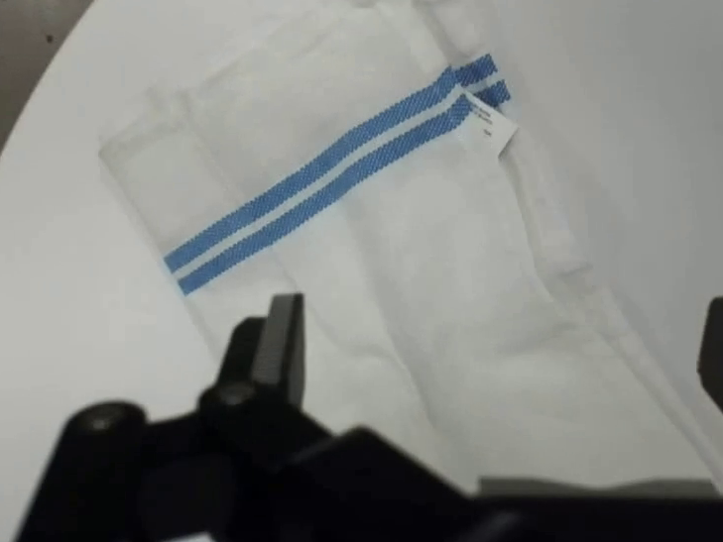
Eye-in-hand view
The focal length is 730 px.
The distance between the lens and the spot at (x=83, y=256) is 437 mm.
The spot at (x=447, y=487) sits 89 mm from the camera.
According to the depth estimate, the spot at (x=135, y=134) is 413 mm from the camera.
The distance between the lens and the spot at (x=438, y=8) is 354 mm.
